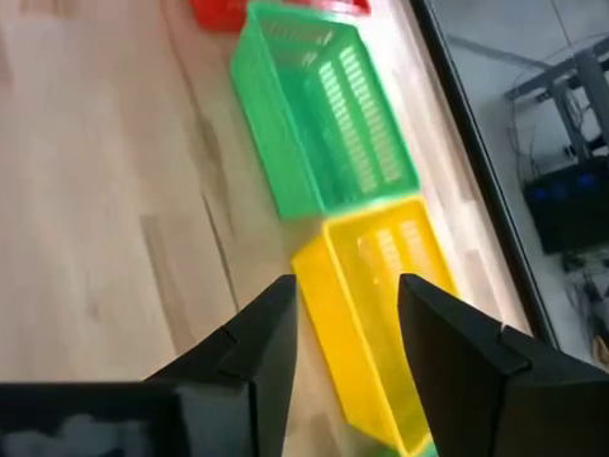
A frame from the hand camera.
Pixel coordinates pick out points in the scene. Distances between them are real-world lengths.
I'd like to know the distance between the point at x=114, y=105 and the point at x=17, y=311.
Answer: 12.8 centimeters
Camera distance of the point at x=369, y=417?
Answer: The point at x=369, y=417 sits about 25.9 centimeters away.
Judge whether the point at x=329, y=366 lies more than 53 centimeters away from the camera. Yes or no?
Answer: No.
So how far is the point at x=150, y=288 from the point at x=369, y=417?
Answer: It's about 15.5 centimeters.
